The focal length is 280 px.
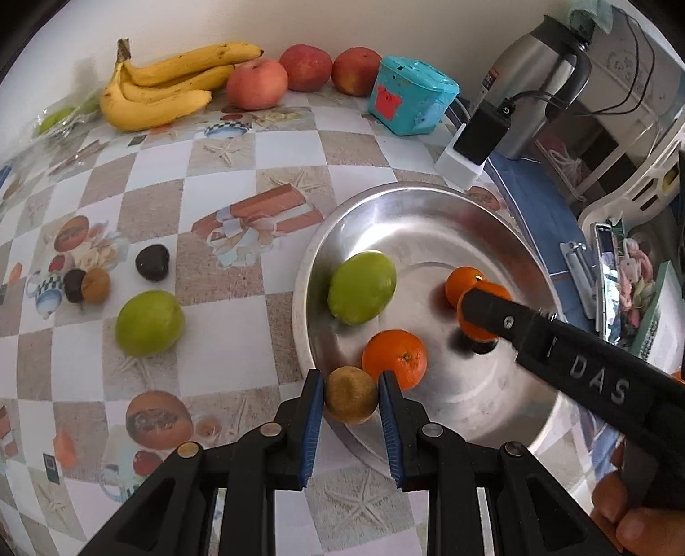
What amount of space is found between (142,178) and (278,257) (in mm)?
169

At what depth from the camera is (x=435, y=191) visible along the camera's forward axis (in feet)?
0.715

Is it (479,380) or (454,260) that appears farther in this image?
(454,260)

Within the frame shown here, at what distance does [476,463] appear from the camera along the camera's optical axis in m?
0.060

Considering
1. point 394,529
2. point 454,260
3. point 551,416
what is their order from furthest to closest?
point 454,260, point 551,416, point 394,529

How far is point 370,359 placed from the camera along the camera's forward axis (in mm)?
156

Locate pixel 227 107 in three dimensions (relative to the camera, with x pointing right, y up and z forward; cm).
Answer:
(-14.1, 21.6, 27.4)

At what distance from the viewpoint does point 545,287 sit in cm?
20.8

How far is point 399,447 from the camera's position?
0.069 m

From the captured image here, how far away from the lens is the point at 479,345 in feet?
0.595

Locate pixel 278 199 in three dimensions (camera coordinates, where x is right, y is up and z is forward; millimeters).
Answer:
(-53, 65, 219)

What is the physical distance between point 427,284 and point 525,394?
0.131 m

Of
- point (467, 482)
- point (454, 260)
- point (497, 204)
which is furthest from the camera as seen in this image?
point (497, 204)

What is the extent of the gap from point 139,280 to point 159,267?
29 millimetres

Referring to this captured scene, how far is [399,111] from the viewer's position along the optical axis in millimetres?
271

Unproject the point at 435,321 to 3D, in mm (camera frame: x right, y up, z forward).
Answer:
(71, -32, 201)

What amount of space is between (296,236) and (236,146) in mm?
126

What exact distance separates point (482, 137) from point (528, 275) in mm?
148

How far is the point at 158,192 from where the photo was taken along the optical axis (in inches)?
7.87

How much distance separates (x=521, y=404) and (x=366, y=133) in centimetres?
31.6

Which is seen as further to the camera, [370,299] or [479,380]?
[479,380]

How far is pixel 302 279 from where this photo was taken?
159mm
